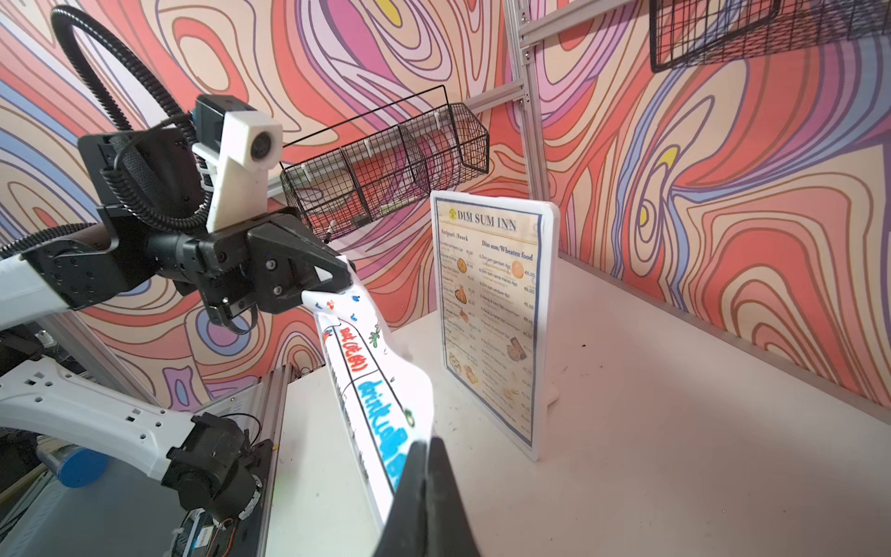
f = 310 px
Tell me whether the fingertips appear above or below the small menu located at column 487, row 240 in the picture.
below
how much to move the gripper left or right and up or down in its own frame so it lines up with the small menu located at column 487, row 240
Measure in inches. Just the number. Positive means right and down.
2.7, 1.9
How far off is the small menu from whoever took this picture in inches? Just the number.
15.4
